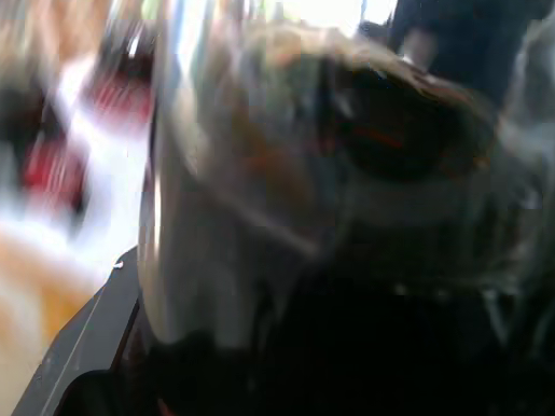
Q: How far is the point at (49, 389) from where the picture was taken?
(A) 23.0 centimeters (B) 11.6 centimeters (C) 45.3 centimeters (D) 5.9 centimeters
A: D
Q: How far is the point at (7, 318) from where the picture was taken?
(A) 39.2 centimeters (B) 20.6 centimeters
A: B
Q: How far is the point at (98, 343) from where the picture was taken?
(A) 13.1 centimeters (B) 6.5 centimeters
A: B
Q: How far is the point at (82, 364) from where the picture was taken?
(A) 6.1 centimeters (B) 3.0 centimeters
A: A
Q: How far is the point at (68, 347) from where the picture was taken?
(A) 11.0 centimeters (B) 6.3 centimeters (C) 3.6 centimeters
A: B
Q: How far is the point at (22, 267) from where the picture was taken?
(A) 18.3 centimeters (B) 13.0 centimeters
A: A
